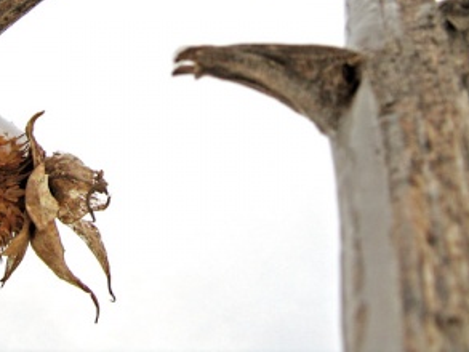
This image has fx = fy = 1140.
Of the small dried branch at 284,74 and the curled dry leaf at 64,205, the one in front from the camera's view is the small dried branch.
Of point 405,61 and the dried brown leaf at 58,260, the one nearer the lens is point 405,61.
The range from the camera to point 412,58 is 297 mm.
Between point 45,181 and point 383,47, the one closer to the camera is point 383,47.
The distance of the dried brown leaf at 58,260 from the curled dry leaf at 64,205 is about 22 mm.
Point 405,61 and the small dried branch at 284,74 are 32 mm apart.
